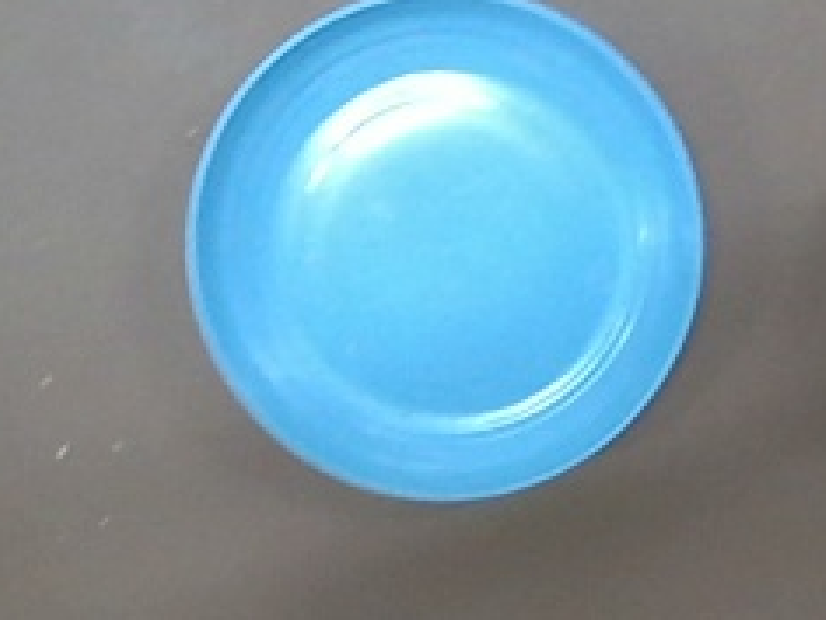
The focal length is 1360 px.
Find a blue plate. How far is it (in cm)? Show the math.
Position in the image: (446, 232)
Edge pixels: (190, 243), (701, 243)
Size in pixels = 701 - 190 = 511 px
Actual size ~ 19.8 cm
Distance from the camera = focal length * actual size / size in pixels = 1360 * 19.8 / 511 = 52.7 cm
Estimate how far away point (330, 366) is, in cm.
54.6
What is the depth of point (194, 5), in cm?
52.6
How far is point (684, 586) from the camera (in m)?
0.576
